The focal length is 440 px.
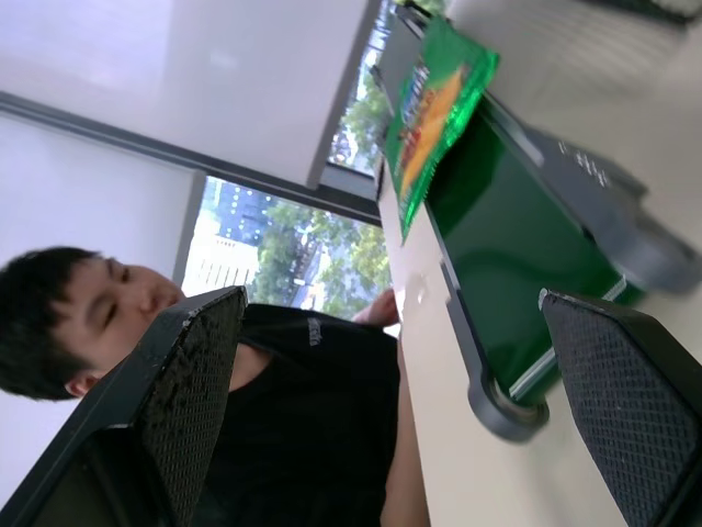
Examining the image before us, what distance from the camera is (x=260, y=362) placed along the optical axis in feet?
2.451

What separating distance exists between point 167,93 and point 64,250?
0.470 m

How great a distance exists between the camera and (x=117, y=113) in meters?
0.855

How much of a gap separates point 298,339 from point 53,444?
2.593ft

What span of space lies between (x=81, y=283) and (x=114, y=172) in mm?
495

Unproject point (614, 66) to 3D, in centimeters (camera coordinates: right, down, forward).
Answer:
(16.5, -12.5, 26.9)

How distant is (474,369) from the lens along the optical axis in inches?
8.11

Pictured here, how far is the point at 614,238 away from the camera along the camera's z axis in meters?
0.148

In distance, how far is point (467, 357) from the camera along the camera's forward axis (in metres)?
0.214

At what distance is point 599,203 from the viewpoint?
0.158m

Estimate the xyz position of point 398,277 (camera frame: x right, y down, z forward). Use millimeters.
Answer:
(77, 20, 714)

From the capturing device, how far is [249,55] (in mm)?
813

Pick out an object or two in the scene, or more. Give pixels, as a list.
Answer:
- person (285, 406)

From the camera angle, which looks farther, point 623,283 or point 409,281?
point 409,281

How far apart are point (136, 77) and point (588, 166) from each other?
878mm

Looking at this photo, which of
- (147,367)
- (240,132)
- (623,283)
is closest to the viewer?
(147,367)

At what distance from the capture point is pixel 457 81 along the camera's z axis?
284 millimetres

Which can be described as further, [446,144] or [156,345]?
[446,144]
